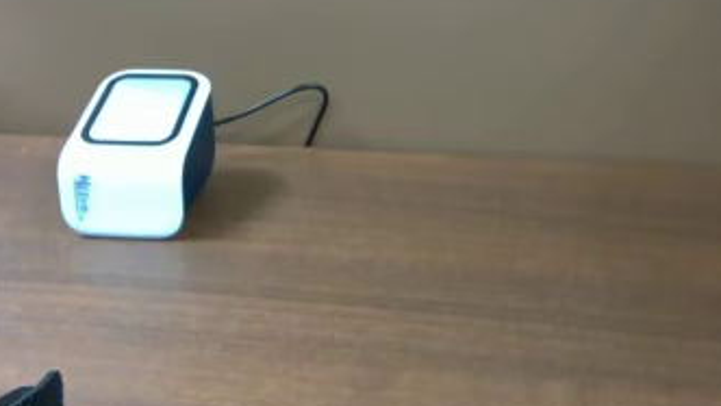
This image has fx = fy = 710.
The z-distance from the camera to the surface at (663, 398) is 13.9 inches.
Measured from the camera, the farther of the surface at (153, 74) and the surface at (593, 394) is the surface at (153, 74).
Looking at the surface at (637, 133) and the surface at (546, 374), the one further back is the surface at (637, 133).
